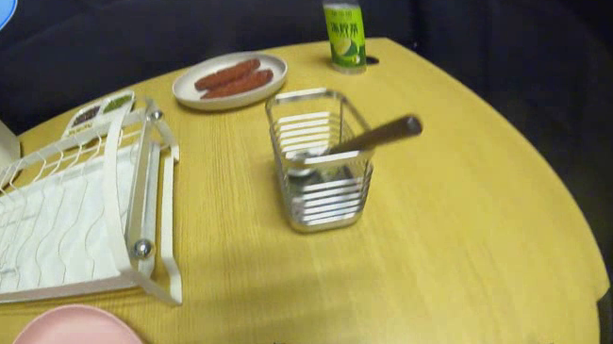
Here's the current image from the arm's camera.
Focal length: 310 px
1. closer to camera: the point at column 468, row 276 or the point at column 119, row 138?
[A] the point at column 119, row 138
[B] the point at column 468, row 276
[A]
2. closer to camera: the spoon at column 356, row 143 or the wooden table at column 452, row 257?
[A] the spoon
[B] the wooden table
[A]
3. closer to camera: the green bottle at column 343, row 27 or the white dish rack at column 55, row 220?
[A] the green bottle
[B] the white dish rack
[B]
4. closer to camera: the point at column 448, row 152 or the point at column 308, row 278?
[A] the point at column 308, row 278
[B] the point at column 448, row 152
[A]
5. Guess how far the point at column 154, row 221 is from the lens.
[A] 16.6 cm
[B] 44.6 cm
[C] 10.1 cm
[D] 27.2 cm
[D]
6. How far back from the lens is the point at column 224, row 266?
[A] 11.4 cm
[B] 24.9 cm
[B]
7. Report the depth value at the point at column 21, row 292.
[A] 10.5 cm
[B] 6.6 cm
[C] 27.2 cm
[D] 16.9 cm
[D]
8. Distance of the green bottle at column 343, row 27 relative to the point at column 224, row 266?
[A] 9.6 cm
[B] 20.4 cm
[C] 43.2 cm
[C]
